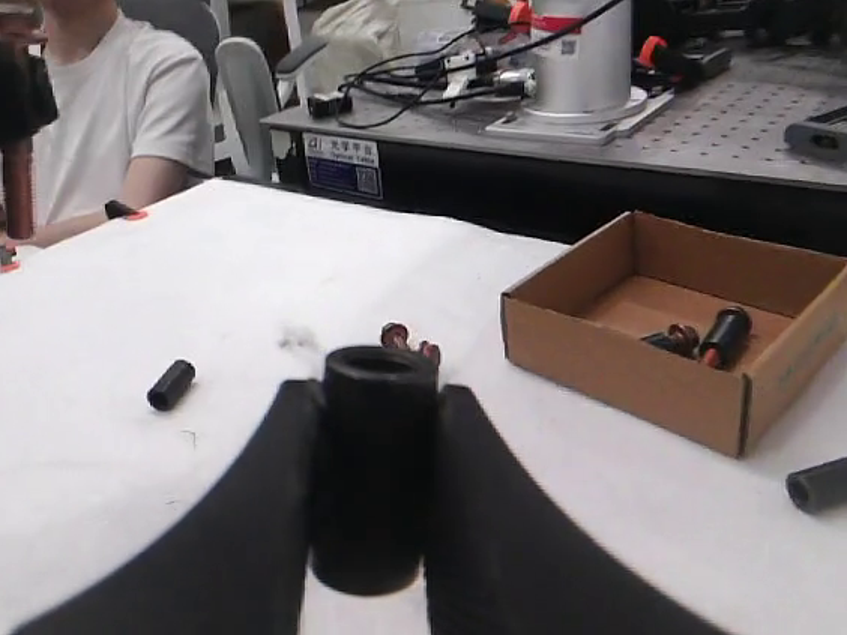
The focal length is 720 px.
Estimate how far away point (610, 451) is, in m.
0.39
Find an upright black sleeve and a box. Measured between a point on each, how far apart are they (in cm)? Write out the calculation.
Upright black sleeve: at (371, 481), depth ~ 10.3 cm
Box: at (622, 359), depth ~ 40.1 cm
Difference in the image plane ~ 14.0 cm
Depth difference = 40.1 - 10.3 = 29.8 cm
Straight-line distance = sqrt(difference in the image plane**2 + depth difference**2) = sqrt(14.0**2 + 29.8**2) = 32.9 cm
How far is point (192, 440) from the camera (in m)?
0.44
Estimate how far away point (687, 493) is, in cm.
35.8
